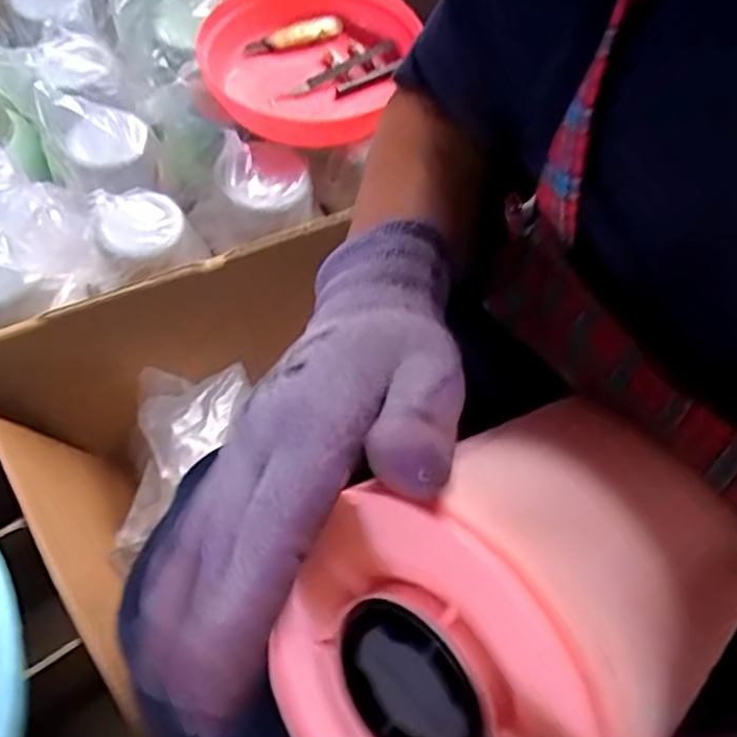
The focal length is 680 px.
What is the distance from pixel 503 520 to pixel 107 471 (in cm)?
61.7

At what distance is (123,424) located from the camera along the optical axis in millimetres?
737

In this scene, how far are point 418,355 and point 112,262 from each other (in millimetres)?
502

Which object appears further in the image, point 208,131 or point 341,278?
point 208,131

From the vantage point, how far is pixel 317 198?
71.8cm

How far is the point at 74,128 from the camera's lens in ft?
2.269

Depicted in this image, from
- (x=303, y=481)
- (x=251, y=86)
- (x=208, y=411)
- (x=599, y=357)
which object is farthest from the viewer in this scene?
(x=251, y=86)

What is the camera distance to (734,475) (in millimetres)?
234

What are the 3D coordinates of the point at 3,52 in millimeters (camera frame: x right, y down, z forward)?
(-416, -360, 772)

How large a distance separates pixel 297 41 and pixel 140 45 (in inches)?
7.62

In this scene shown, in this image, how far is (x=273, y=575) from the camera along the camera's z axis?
0.194 meters

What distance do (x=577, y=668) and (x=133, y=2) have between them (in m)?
0.871

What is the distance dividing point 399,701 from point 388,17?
0.754 meters

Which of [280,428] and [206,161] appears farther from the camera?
[206,161]

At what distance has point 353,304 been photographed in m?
0.252

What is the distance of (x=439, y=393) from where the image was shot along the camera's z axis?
213 mm

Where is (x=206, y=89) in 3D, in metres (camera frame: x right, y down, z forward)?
(-0.175, -0.302, 0.734)

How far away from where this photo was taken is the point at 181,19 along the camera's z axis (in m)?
0.796

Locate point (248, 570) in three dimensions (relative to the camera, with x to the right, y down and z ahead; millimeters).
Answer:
(-34, 58, 193)

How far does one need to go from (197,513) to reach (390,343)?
9.1 centimetres

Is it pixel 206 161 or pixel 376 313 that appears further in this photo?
pixel 206 161

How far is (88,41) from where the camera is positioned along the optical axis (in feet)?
2.810

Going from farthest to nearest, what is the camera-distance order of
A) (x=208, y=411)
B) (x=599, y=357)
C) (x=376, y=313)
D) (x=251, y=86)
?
1. (x=251, y=86)
2. (x=208, y=411)
3. (x=599, y=357)
4. (x=376, y=313)
